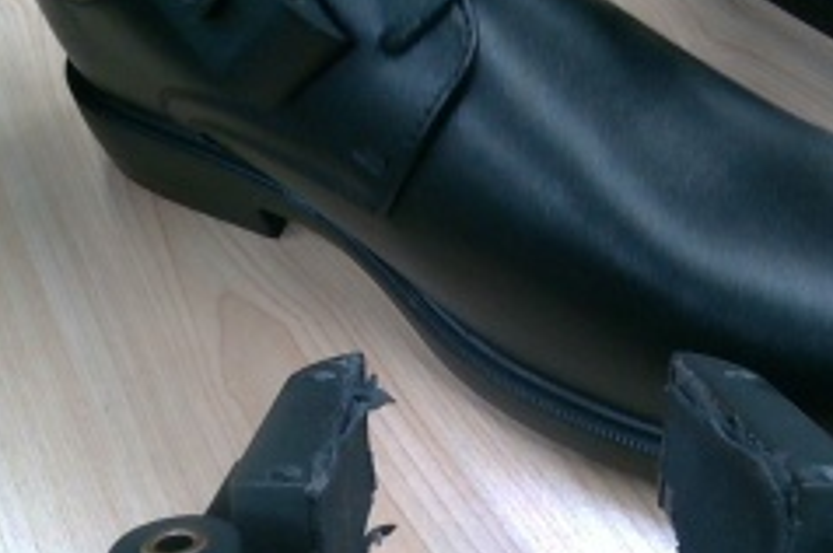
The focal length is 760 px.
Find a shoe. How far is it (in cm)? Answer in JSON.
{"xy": [600, 218], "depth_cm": 15.4}
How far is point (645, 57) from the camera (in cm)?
16.6
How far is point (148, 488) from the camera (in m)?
0.195
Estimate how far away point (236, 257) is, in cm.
23.0
